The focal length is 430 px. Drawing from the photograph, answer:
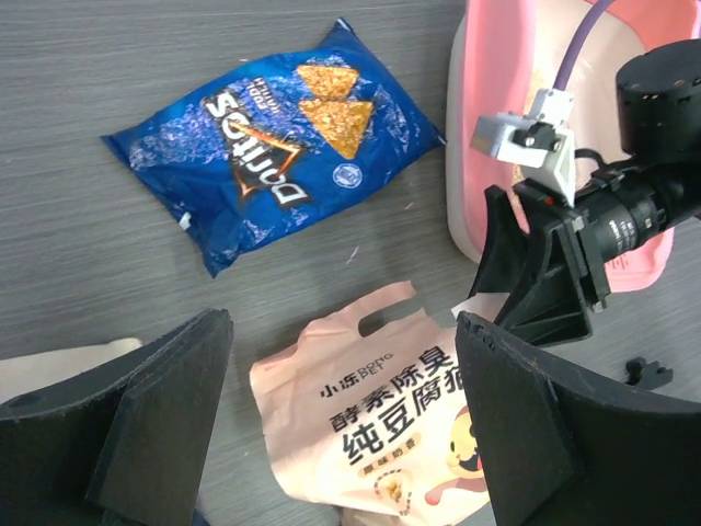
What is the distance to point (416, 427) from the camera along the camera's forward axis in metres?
0.326

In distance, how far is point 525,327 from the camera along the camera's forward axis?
306 millimetres

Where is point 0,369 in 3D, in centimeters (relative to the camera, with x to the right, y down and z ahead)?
(-28.4, 8.5, 34.5)

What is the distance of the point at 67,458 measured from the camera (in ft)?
0.206

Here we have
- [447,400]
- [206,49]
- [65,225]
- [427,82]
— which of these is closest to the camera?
[447,400]

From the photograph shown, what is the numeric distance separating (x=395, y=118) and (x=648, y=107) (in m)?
0.247

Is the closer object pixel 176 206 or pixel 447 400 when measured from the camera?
pixel 447 400

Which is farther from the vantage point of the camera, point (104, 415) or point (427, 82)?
point (427, 82)

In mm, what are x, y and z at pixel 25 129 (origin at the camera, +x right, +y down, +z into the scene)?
(-292, -122, 381)

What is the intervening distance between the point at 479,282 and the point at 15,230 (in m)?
0.397

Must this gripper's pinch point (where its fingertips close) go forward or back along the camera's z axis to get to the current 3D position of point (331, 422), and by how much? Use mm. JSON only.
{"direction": "forward", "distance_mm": 167}

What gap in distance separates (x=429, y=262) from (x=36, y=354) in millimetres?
386

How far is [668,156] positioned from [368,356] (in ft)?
0.851

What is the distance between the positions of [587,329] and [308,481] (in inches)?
8.73

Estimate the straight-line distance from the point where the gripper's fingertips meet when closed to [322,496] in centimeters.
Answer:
20.3

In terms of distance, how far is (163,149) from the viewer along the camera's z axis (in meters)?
0.392

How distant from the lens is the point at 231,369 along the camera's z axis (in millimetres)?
407

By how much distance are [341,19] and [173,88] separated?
0.203 meters

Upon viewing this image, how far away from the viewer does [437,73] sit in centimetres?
53.3

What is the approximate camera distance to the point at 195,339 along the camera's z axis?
0.378ft

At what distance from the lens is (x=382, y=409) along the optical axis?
313 mm

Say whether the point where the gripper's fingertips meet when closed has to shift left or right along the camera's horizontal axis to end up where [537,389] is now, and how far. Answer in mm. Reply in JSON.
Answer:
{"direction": "right", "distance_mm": 40}

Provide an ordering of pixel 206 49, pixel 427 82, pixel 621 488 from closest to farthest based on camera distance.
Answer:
pixel 621 488, pixel 206 49, pixel 427 82

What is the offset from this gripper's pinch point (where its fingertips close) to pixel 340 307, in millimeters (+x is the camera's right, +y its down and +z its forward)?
(-9, 26, 301)

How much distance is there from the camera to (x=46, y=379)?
0.351 m

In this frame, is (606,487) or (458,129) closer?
(606,487)

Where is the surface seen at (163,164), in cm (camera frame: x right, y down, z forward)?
(-17.2, -9.2, 39.2)
